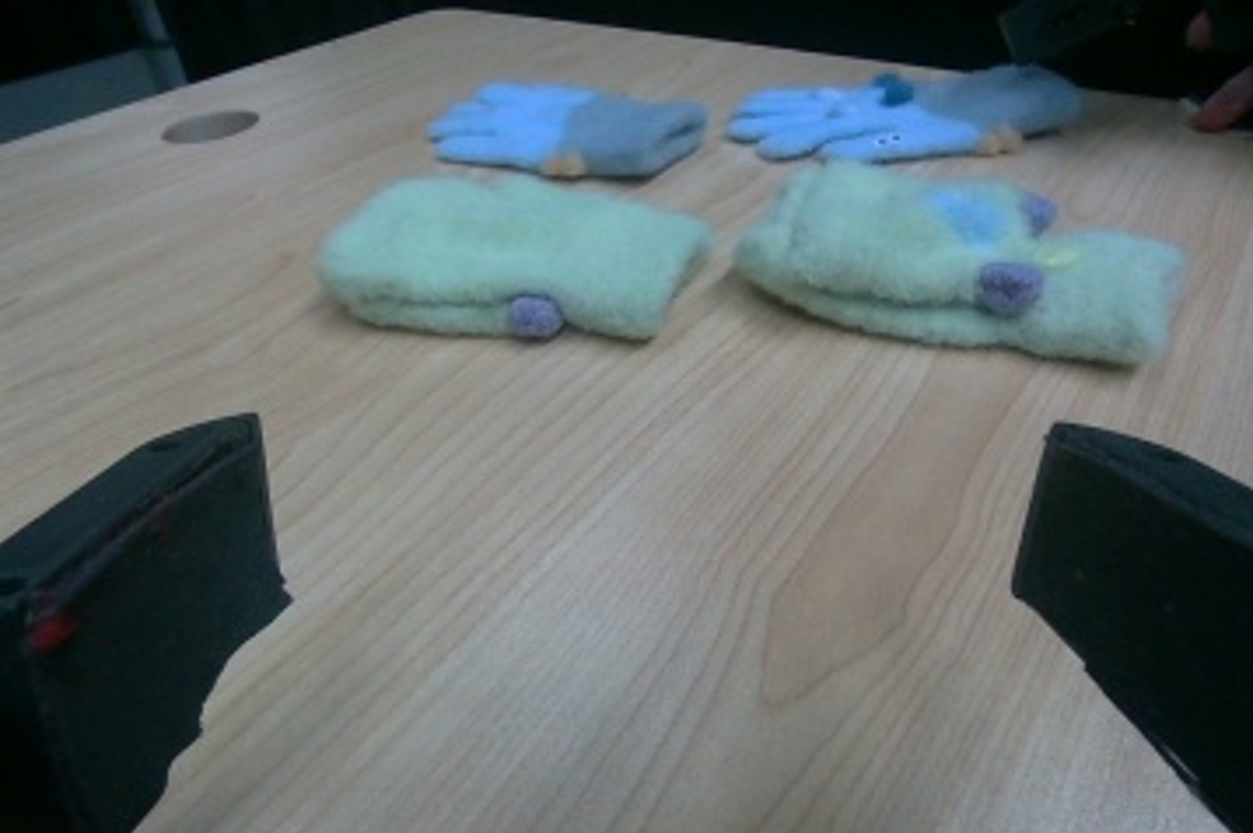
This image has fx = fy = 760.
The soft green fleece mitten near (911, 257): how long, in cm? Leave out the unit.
11.5
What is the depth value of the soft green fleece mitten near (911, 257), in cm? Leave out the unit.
21.1
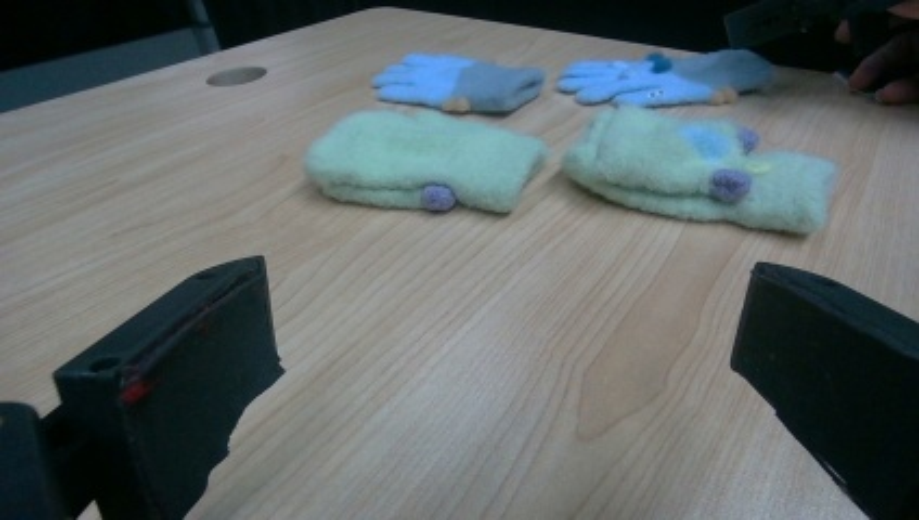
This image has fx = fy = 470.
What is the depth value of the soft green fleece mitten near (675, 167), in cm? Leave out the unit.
21.2
